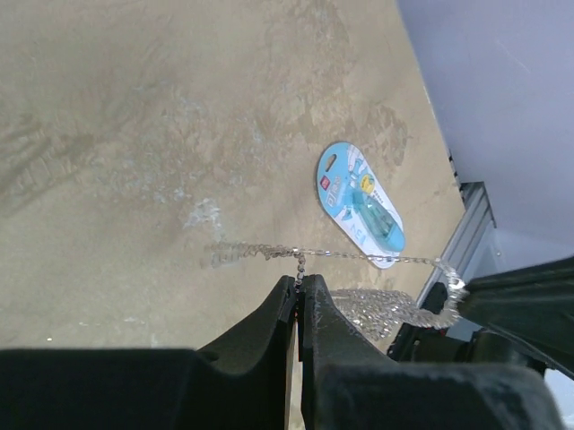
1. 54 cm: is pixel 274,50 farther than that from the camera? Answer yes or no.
No.
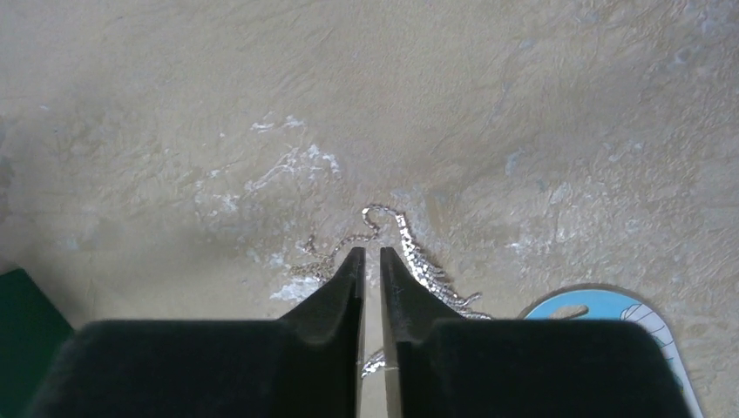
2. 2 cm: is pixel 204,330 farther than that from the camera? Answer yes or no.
Yes.
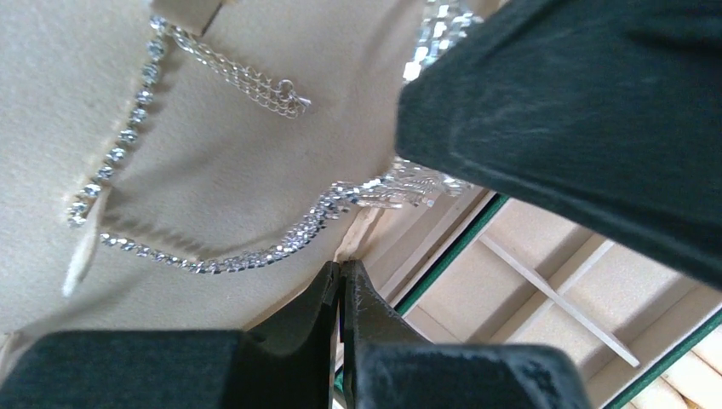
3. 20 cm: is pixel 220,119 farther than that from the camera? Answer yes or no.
No.
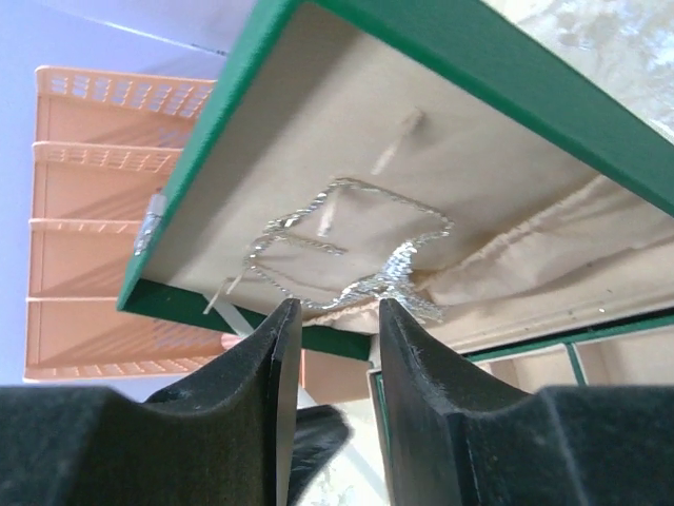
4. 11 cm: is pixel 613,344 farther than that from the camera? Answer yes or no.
Yes.
